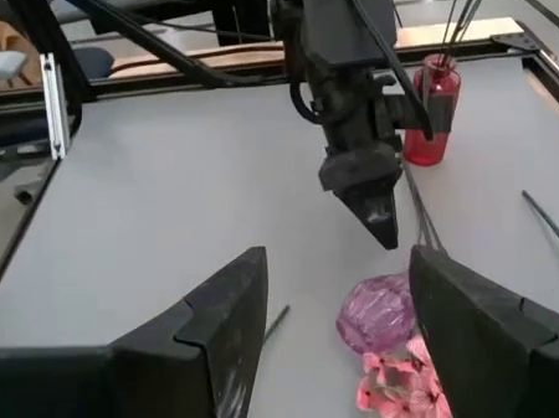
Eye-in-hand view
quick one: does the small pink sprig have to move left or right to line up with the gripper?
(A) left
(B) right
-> (A)
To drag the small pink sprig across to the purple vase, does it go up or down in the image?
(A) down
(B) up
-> (B)
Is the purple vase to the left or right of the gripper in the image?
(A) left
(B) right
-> (B)
